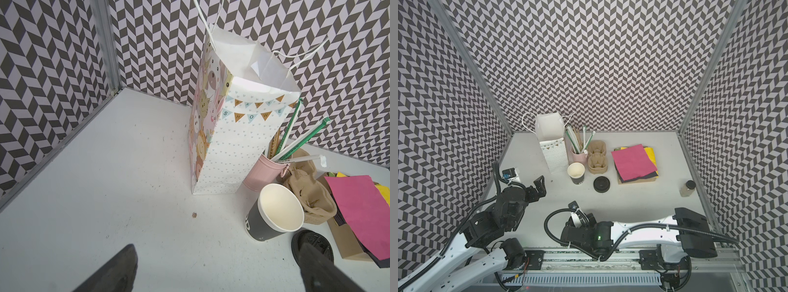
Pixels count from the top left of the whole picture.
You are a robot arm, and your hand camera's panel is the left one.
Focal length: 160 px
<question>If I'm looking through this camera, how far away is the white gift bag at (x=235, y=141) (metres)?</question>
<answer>0.279 m.</answer>
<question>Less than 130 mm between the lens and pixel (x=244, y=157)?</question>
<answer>No.</answer>
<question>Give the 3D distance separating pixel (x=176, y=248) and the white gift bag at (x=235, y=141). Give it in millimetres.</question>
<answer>224 mm.</answer>
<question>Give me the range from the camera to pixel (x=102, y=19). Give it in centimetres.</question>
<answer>52.1 cm.</answer>
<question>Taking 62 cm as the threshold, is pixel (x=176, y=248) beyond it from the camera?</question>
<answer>No.</answer>
